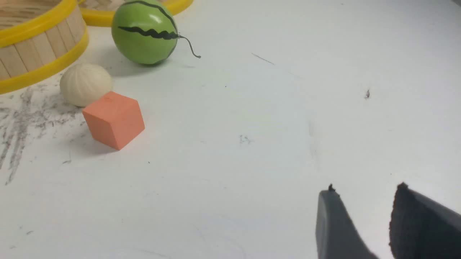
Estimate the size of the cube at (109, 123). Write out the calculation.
Actual size ~ 5.3 cm
Opposite edges: (92, 135), (138, 105)
Size in pixels = sqrt((138 - 92)**2 + (135 - 105)**2) = 55 px
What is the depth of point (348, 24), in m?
0.473
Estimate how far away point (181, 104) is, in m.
0.349
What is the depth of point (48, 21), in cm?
37.3
